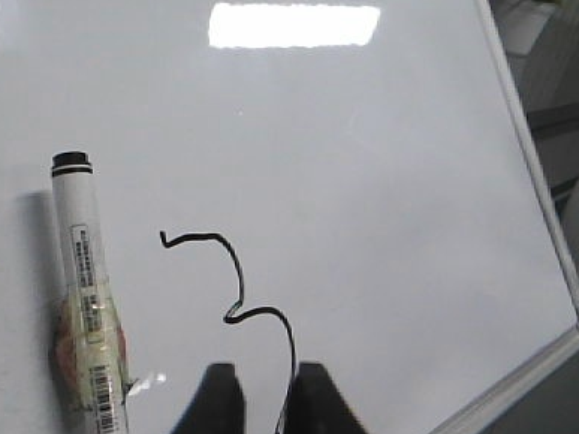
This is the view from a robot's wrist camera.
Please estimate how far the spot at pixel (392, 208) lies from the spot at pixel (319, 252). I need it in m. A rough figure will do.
Estimated: 0.08 meters.

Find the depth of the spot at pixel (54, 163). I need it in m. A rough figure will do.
Depth: 0.28 meters.

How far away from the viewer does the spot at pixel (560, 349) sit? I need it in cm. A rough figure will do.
About 59 centimeters.

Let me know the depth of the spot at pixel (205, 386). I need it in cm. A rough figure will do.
I'd say 10 centimeters.

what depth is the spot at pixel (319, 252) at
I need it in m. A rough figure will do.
Its depth is about 0.40 meters.

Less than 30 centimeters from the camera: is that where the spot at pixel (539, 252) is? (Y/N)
N.

